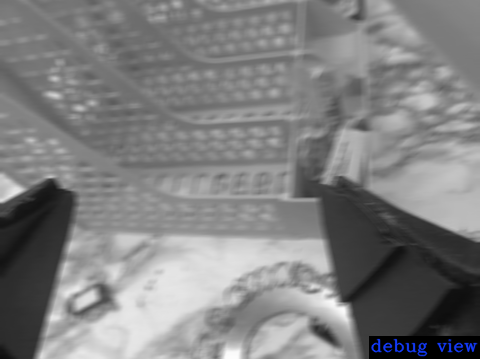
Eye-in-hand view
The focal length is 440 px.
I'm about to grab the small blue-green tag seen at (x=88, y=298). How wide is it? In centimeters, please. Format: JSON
{"result_cm": 4.7}
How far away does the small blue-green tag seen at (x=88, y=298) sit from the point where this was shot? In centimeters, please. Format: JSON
{"result_cm": 46.0}
